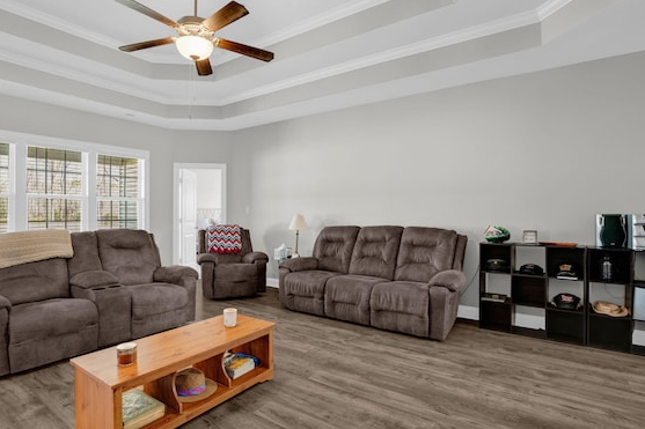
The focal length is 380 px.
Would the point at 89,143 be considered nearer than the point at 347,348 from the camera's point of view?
No

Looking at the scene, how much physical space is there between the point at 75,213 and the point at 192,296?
8.82 ft

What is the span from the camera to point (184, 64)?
497 centimetres

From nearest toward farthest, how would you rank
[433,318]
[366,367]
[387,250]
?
[366,367] → [433,318] → [387,250]

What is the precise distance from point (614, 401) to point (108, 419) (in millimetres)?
3081

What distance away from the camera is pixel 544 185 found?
13.3ft

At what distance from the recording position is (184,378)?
93.8 inches

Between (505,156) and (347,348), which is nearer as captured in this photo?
(347,348)

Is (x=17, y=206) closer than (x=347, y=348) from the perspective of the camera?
No

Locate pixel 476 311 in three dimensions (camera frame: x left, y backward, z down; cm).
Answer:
(-175, -440, 111)

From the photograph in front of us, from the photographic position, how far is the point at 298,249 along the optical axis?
5995 millimetres

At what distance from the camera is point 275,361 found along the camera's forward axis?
10.3 ft

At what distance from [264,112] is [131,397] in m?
4.23

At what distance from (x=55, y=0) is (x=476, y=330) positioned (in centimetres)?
534

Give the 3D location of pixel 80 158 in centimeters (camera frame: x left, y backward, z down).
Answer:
(355, -539, -82)

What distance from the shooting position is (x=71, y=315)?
3.07 m

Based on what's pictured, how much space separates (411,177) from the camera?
4.91m

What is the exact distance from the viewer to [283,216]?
617 cm

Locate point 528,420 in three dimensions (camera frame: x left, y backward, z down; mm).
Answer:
(-1236, -2344, 1238)

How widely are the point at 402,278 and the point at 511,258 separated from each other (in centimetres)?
115

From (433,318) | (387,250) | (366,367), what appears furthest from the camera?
(387,250)

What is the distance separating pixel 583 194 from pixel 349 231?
259 cm

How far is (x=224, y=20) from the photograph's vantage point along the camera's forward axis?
2613mm
